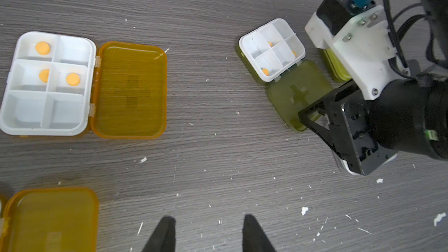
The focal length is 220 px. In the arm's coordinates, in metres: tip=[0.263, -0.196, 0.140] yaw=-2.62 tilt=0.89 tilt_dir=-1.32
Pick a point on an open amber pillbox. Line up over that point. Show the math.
Open amber pillbox: at (43, 242)
Going straight down, the gripper lands at: (161, 214)
Gap right in the picture ≈ -0.092 m
Gap up in the picture ≈ -0.018 m
Picture right, in the arm's axes = (cos(yaw), sin(yaw)) = (cos(-2.62), sin(-2.62)) = (-0.867, -0.498)
Picture up, in the arm's axes = (-sin(yaw), cos(yaw)) = (0.498, -0.867)
Move = gap right * picture right + gap up * picture up = -0.092 * (-0.867, -0.498) + (-0.018) * (0.498, -0.867) = (0.071, 0.061) m
Target = tip + move = (0.263, -0.196) + (0.071, 0.061) = (0.334, -0.135) m
Distance to move = sqrt(0.071^2 + 0.061^2) = 0.094 m
Lined up already (within 0.02 m)? 0.094 >= 0.02, so no
